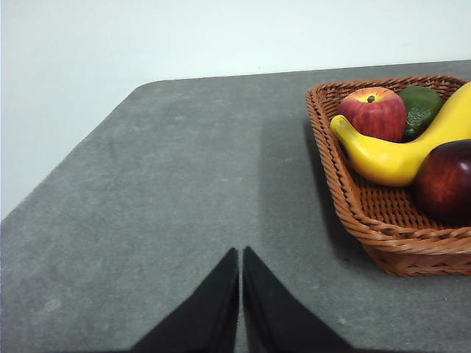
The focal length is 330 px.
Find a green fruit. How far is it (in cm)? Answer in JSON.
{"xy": [422, 102], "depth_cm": 36.4}
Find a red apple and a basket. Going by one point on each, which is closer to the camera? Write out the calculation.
Red apple: pixel (375, 110), depth ≈ 32.4 cm
Basket: pixel (408, 243), depth ≈ 19.6 cm
Comparison: 19.6 < 32.4
Closer: basket
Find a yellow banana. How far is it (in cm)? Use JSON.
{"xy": [385, 162], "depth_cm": 29.2}
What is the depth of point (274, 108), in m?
0.543
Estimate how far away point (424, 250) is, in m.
0.194
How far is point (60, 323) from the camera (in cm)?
23.8
